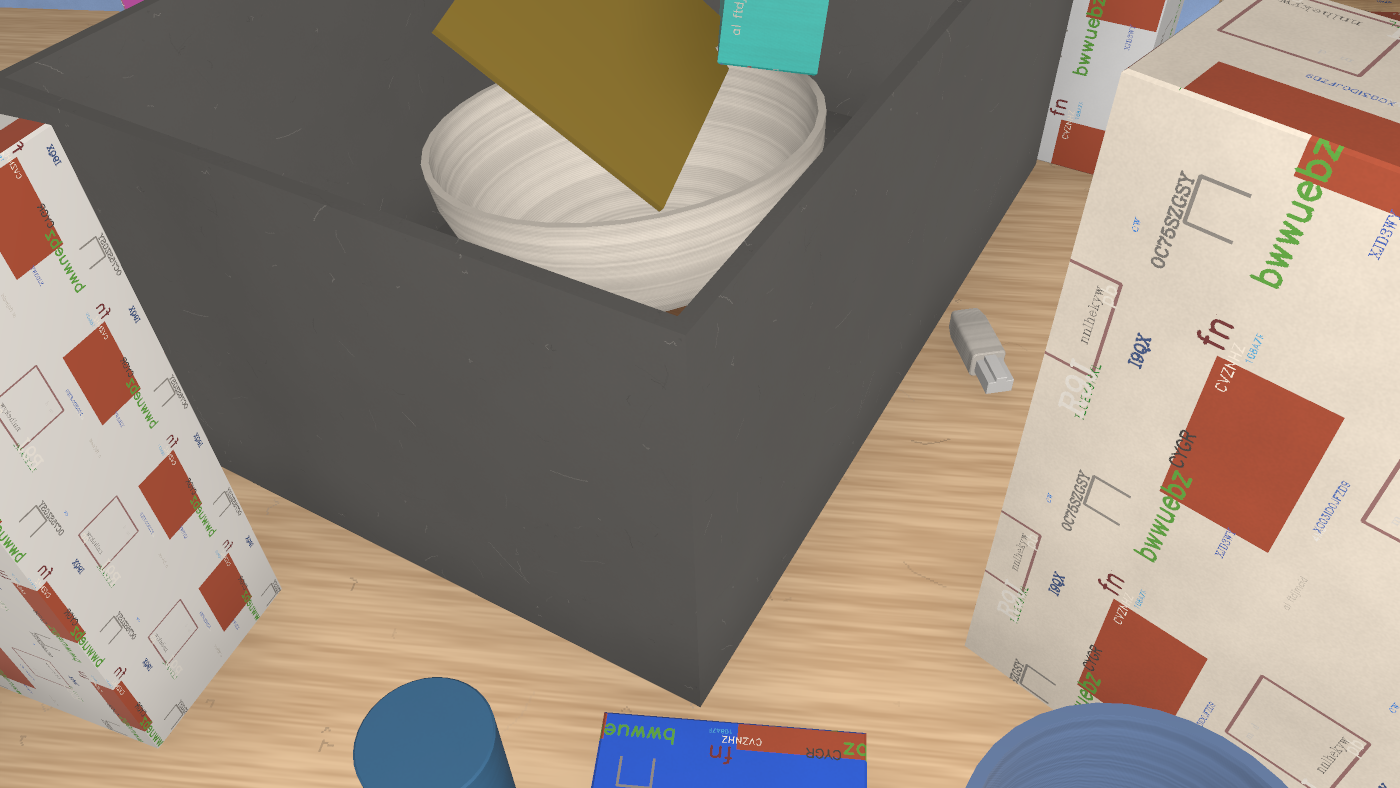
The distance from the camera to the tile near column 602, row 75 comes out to 0.42 meters.
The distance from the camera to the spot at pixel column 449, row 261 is 0.28 meters.
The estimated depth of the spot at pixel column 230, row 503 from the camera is 0.37 meters.
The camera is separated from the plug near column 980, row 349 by 0.48 meters.
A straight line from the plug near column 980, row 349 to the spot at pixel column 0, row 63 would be 0.66 meters long.
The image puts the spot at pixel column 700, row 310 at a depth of 0.26 meters.
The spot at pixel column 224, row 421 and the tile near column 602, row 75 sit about 0.20 meters from each other.
